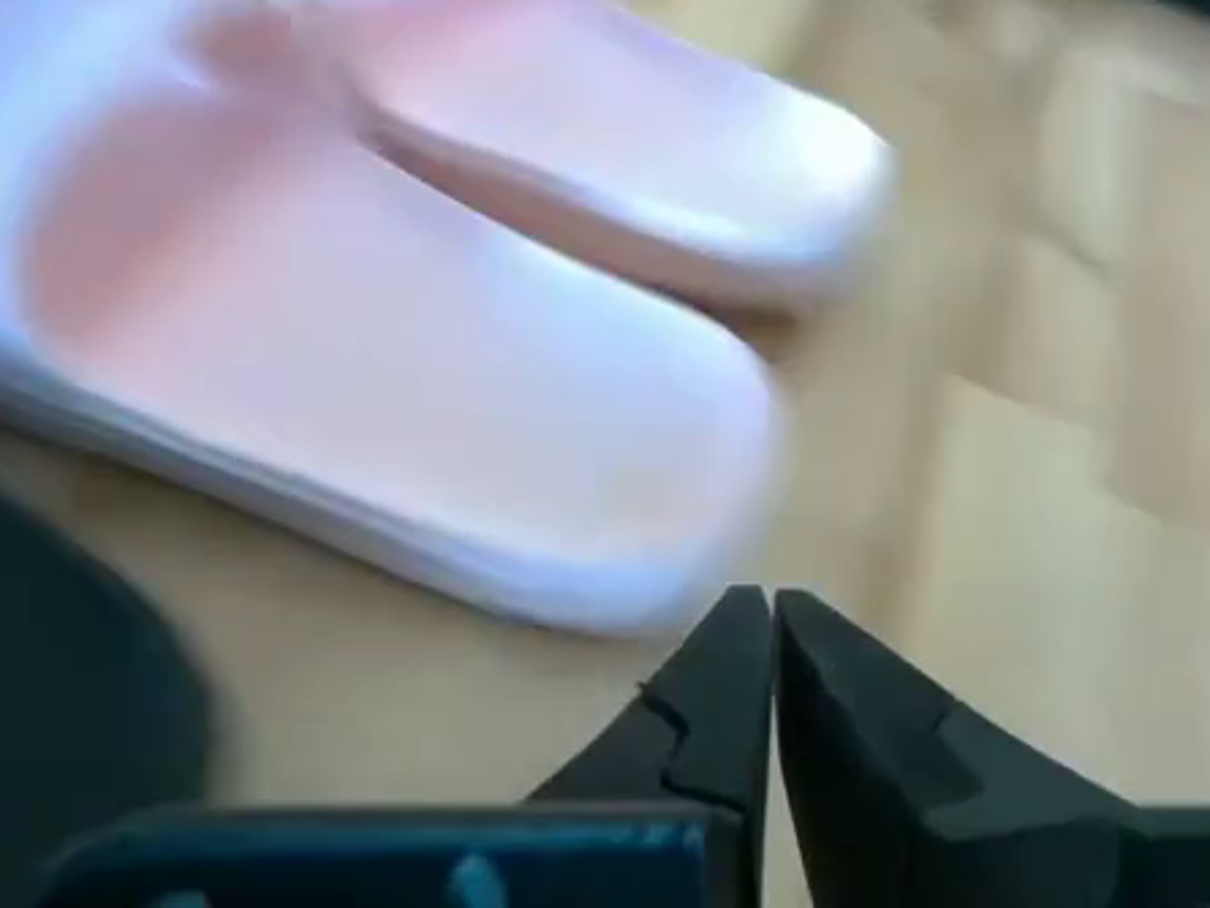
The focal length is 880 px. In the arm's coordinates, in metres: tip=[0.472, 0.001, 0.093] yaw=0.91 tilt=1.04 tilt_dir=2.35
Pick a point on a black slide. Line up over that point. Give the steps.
Black slide: pixel (9, 691)
Going straight down, the gripper lands at: (651, 830)
Offset right in the picture: about -0.115 m
Offset up in the picture: about 0.009 m
Picture right, in the arm's axes = (cos(yaw), sin(yaw)) = (cos(0.91), sin(0.91)) = (0.614, 0.790)
Picture up, in the arm's axes = (-sin(yaw), cos(yaw)) = (-0.790, 0.614)
Move = offset right * picture right + offset up * picture up = -0.115 * (0.614, 0.790) + 0.009 * (-0.790, 0.614) = (-0.078, -0.085) m
Goal = tip + move = (0.472, 0.001) + (-0.078, -0.085) = (0.394, -0.084) m
Length of the move = sqrt((-0.078)^2 + (-0.085)^2) = 0.115 m
Lined up before moving (within 0.02 m)? 0.115 >= 0.02, so no
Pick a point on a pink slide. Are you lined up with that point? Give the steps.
Pink slide: pixel (123, 246)
Going straight down, the gripper lands at: (651, 830)
Offset right in the picture: about -0.128 m
Offset up in the picture: about 0.107 m
Picture right, in the arm's axes = (cos(yaw), sin(yaw)) = (cos(0.91), sin(0.91)) = (0.614, 0.790)
Picture up, in the arm's axes = (-sin(yaw), cos(yaw)) = (-0.790, 0.614)
Move = offset right * picture right + offset up * picture up = -0.128 * (0.614, 0.790) + 0.107 * (-0.790, 0.614) = (-0.163, -0.035) m
Goal = tip + move = (0.472, 0.001) + (-0.163, -0.035) = (0.309, -0.034) m
Length of the move = sqrt((-0.163)^2 + (-0.035)^2) = 0.167 m
Lined up (within 0.02 m)? 0.167 >= 0.02, so no
